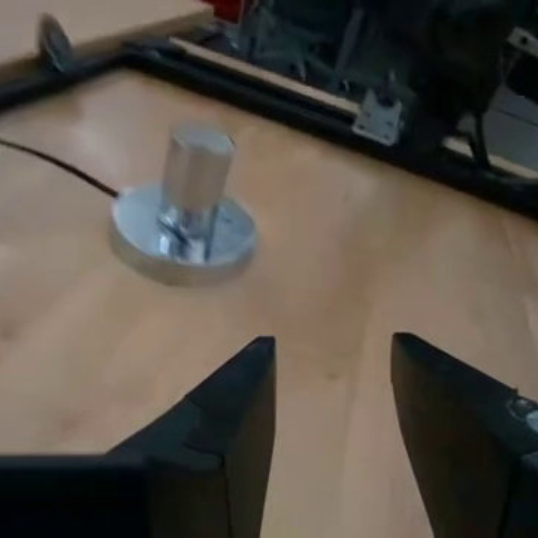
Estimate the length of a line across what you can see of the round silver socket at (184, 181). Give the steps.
Physical size ≈ 10.1 cm
Opposite edges: (184, 123), (184, 284)
Size in pixels = 284 - 123 = 161 px
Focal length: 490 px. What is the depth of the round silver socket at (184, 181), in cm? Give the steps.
Depth = focal length · physical size / size in pixels = 490 · 10.1 / 161 = 30.7 cm
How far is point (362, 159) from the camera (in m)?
0.554
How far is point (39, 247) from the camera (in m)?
0.299
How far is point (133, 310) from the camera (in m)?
0.281
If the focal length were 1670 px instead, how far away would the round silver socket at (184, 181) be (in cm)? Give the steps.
Depth = focal length · physical size / size in pixels = 1670 · 10.1 / 161 = 104.8 cm
